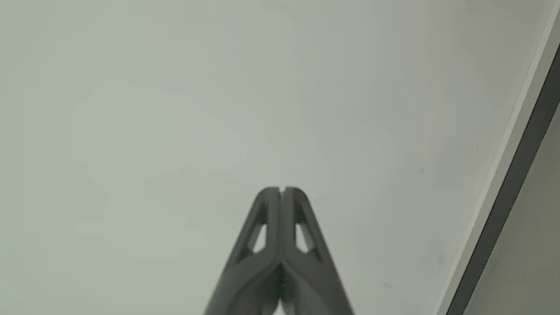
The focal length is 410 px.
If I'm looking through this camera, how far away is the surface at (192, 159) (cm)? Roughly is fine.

Its depth is about 69cm.

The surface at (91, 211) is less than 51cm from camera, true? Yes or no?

no

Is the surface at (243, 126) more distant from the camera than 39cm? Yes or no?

yes

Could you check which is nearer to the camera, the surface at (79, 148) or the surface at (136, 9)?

The surface at (136, 9) is closer to the camera.

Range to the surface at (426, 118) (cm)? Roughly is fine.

67cm or so.

